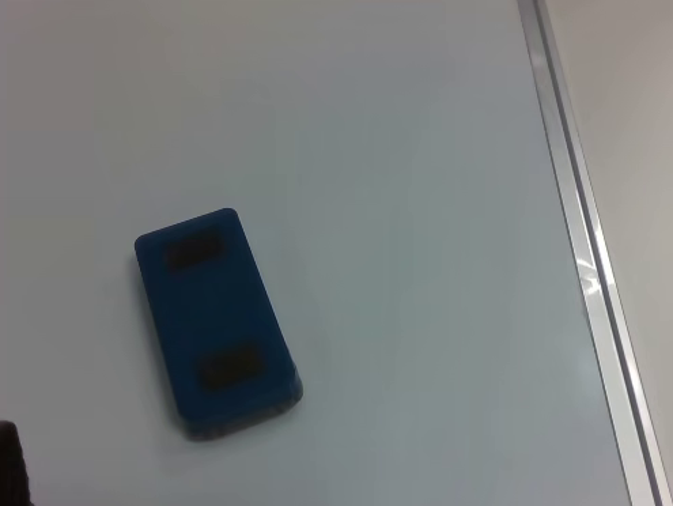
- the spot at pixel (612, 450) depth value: 0.360 metres
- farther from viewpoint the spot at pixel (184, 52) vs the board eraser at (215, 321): The spot at pixel (184, 52)
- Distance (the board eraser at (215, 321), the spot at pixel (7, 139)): 0.220 metres
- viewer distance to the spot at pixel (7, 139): 0.519 metres
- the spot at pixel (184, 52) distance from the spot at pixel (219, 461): 0.298 metres
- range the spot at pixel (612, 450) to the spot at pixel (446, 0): 0.338 metres
